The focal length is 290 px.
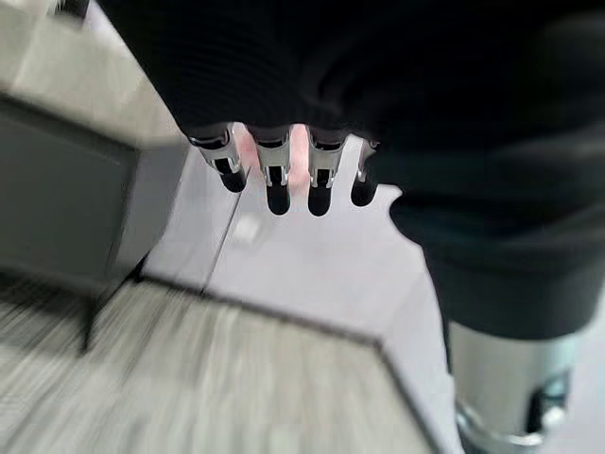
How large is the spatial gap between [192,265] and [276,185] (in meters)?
0.903

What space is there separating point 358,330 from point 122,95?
1.040 meters

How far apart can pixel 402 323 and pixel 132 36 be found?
1.160 m

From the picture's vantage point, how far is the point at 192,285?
99.6 centimetres

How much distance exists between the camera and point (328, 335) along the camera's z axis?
108.9cm

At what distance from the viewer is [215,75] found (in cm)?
7.0

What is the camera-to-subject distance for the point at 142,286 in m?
0.903

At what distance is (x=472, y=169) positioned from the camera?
56 mm

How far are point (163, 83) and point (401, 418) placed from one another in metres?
1.061

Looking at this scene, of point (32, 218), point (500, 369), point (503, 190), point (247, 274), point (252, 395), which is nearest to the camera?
point (503, 190)

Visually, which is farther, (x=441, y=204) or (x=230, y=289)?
(x=230, y=289)

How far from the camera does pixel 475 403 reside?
0.092 meters

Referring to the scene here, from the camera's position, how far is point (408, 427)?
891 mm

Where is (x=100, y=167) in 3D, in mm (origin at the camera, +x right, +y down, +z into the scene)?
(-338, -123, 480)

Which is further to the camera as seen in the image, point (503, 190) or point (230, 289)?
point (230, 289)

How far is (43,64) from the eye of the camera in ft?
1.356

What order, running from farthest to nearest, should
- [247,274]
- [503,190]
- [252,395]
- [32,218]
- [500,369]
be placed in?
[247,274] > [252,395] > [32,218] > [500,369] > [503,190]

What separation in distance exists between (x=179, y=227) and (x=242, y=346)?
0.424m

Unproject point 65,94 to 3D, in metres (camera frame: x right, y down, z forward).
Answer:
(-0.355, -0.218, 0.429)

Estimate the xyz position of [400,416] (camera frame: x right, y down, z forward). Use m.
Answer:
(0.282, 0.534, 0.914)

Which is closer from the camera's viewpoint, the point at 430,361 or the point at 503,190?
the point at 503,190

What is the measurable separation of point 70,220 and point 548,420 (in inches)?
25.74

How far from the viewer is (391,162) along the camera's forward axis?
0.223 feet
